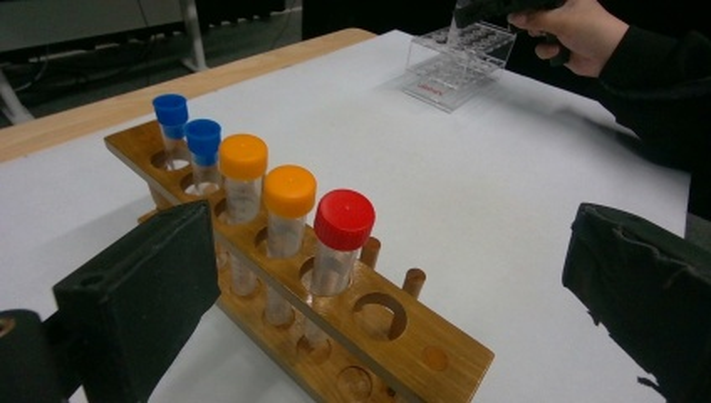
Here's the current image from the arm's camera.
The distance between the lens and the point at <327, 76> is 51 cm.
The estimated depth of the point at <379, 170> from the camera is 37 cm.
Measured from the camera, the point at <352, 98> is 47 cm away.
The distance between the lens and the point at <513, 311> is 26 cm.
